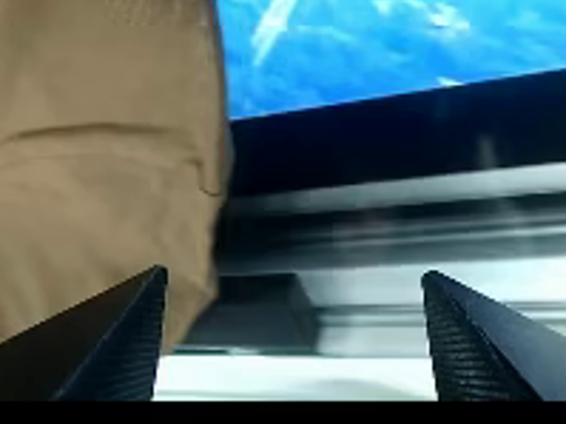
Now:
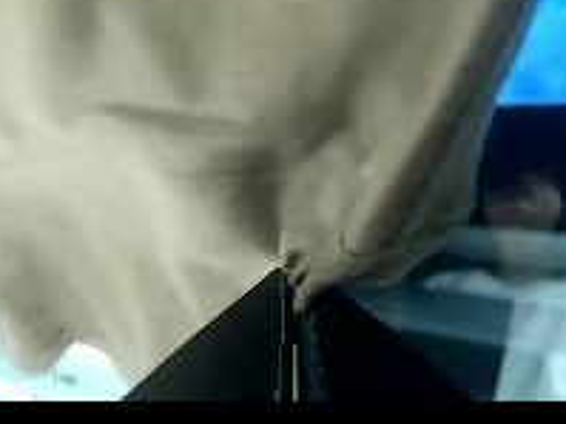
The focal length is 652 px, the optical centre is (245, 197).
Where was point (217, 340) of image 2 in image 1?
on the gripper
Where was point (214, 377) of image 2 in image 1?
on the gripper
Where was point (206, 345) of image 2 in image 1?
on the gripper
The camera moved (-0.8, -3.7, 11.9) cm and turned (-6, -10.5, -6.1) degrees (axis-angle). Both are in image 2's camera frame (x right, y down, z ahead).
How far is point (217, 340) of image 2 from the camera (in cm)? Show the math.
In image 1: it moves with the camera, so can't triangulate
Depth by eye ≈ 12.4 cm
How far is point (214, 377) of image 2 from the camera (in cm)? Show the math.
In image 1: it moves with the camera, so can't triangulate
Depth by eye ≈ 10.8 cm
